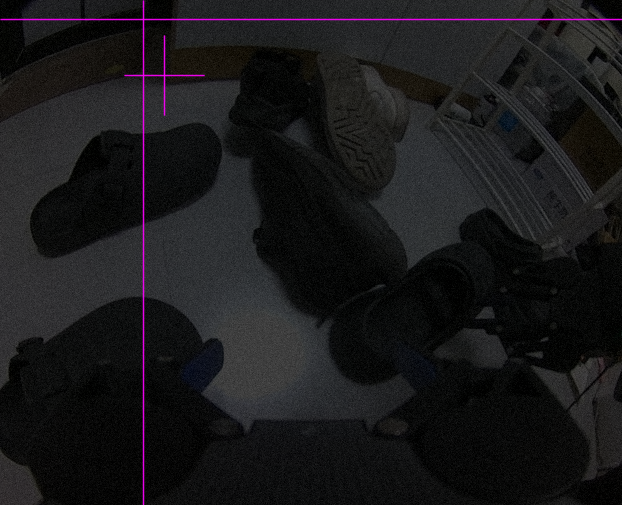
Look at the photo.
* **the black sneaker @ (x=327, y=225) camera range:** 27.6 cm.
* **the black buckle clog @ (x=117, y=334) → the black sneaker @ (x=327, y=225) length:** 21.9 cm.
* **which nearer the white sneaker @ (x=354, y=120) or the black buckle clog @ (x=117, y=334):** The black buckle clog.
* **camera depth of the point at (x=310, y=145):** 47.1 cm.
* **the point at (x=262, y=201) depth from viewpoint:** 38.6 cm.
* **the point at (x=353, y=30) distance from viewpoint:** 46.8 cm.
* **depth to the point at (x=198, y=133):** 33.4 cm.
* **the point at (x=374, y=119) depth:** 42.0 cm.
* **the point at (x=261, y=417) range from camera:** 26.4 cm.
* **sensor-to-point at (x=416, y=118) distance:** 66.3 cm.
